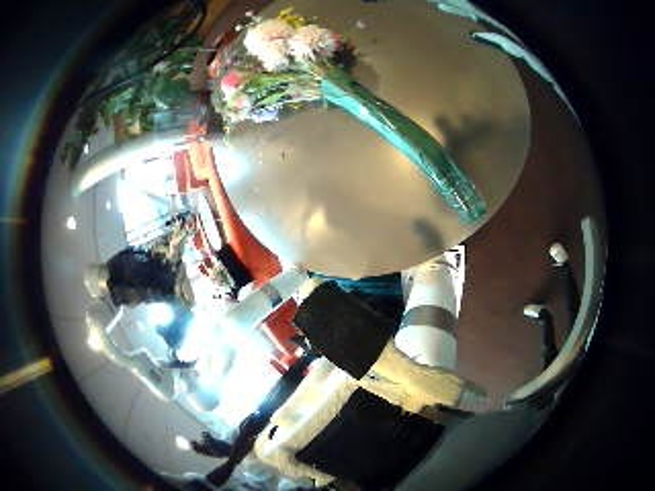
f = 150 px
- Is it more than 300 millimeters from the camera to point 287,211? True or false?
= True.
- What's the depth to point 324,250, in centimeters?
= 34.9
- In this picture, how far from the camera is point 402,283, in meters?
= 0.334
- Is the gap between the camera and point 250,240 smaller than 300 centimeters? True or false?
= True.
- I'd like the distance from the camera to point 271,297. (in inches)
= 18.1
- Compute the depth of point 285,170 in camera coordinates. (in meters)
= 0.325
